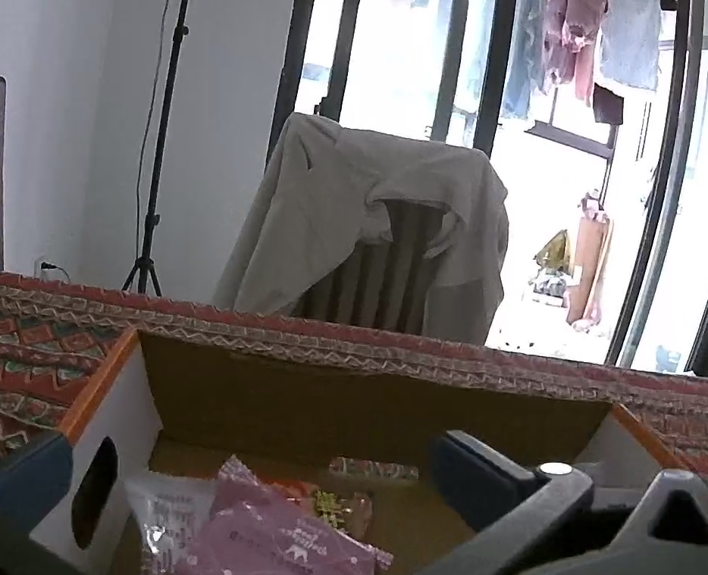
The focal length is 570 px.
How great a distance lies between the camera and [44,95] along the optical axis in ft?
3.966

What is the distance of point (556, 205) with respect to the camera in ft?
12.692

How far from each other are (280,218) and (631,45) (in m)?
2.706

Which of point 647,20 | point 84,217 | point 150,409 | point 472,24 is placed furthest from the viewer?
point 647,20

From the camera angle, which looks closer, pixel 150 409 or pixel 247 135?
pixel 150 409

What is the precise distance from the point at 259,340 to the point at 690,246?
2.691m

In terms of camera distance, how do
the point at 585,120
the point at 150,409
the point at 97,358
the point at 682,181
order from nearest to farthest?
the point at 150,409, the point at 97,358, the point at 682,181, the point at 585,120

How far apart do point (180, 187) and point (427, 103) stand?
0.966 m

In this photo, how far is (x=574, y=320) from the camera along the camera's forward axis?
3.890 m

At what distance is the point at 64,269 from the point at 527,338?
8.935 ft

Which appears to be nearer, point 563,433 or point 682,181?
point 563,433

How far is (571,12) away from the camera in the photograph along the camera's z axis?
2.520 m

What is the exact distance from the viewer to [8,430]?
29.0 cm

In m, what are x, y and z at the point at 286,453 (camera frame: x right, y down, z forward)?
(-0.041, 0.105, 0.349)

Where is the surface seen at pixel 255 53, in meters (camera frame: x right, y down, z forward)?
(-0.306, -0.785, 1.765)

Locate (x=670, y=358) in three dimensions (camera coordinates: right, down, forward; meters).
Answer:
(1.692, 0.358, 2.653)

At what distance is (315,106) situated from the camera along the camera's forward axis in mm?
1944

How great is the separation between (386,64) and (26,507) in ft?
6.916

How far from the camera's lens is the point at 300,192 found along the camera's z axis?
113.4cm

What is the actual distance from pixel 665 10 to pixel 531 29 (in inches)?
43.52

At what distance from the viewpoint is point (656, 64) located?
110.50 inches

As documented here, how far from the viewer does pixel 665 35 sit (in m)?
2.729

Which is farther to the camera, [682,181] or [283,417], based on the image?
[682,181]
